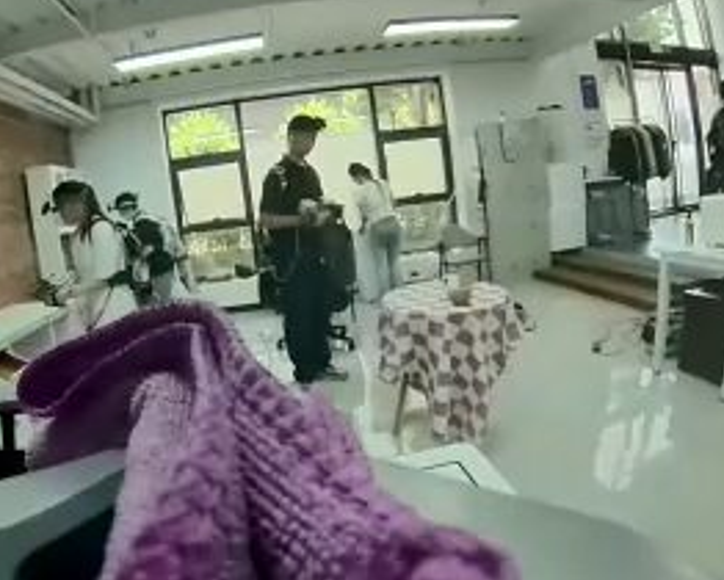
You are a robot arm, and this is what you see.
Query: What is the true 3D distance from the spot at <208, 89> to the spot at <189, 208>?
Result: 5.2 feet.
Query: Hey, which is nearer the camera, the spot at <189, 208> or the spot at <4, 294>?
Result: The spot at <4, 294>.
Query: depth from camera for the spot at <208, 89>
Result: 15.2 feet.
